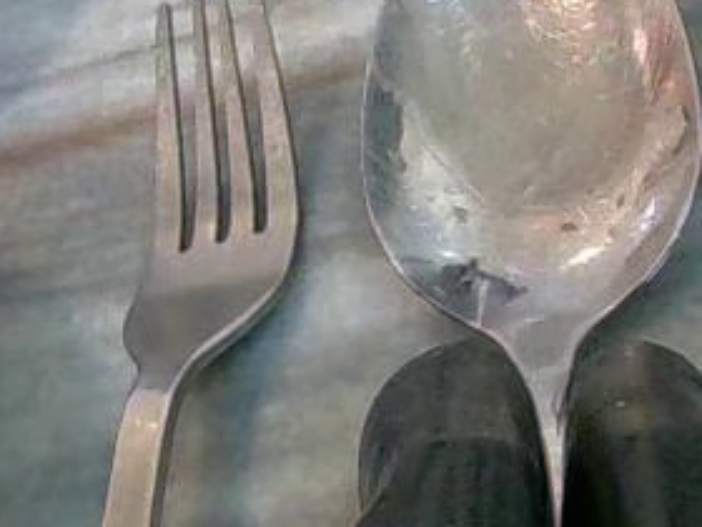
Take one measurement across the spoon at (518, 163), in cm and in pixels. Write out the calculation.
Real size ≈ 4.5 cm
Edge pixels: (361, 114), (686, 217)
Apparent size = sqrt((686 - 361)^2 + (217 - 114)^2) = 341 px
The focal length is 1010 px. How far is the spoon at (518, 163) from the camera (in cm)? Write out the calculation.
Depth = focal length * real size / apparent size = 1010 * 4.5 / 341 = 13.3 cm
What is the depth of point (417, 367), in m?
0.10
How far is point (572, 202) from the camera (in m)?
0.12
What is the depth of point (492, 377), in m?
0.10
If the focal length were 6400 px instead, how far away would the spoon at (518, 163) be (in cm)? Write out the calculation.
Depth = focal length * real size / apparent size = 6400 * 4.5 / 341 = 84.5 cm
